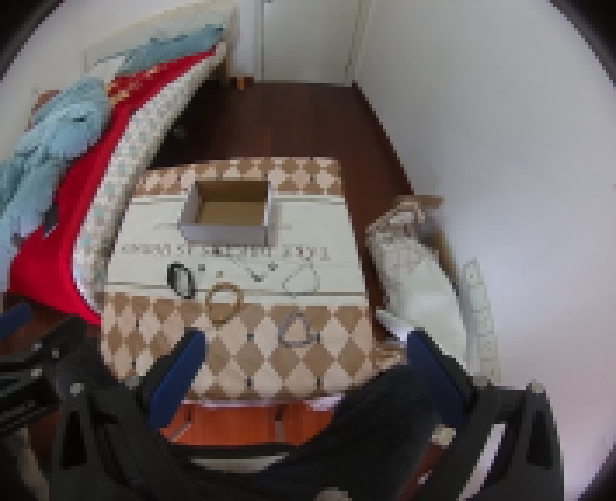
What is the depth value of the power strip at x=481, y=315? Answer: 25.5 inches
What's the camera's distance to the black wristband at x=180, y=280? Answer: 17.0 inches
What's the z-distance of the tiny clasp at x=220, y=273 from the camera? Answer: 17.6 inches
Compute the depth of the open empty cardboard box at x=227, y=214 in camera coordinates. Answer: 20.0 inches
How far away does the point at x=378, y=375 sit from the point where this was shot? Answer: 15.6 inches
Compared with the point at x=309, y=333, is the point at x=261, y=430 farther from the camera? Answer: yes
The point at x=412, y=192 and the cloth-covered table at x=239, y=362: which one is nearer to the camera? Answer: the cloth-covered table at x=239, y=362
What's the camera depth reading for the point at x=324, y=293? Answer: 17.9 inches
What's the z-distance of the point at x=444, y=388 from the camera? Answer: 2.7 inches
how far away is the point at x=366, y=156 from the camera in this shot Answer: 52.8 inches
